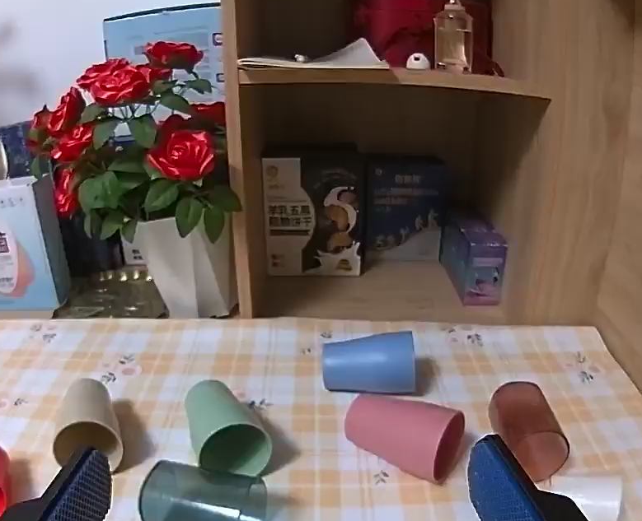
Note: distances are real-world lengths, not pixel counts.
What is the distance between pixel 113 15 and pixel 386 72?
641mm

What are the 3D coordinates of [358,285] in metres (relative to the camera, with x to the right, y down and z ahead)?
(0.066, 0.043, 0.909)

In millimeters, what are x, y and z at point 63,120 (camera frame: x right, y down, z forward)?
(-340, -197, 607)

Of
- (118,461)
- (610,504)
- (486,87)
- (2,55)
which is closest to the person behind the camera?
(610,504)

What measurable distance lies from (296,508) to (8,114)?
103.5cm

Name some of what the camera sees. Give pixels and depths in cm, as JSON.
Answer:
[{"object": "white cup", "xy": [595, 497], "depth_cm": 35.7}, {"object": "teal cup", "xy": [203, 507], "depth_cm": 35.2}]

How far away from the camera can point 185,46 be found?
0.63 meters

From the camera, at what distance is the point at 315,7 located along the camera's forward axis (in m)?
0.87

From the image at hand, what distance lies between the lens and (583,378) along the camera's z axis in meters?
0.61

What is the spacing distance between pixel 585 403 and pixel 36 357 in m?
0.75

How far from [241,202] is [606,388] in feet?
1.79

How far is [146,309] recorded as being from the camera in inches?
32.66

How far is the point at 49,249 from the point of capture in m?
0.80

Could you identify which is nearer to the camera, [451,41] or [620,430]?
[620,430]

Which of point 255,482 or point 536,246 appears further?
point 536,246

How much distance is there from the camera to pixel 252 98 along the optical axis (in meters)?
0.73

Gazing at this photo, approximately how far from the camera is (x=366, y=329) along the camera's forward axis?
72.4 cm

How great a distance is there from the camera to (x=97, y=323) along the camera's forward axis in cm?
73.2
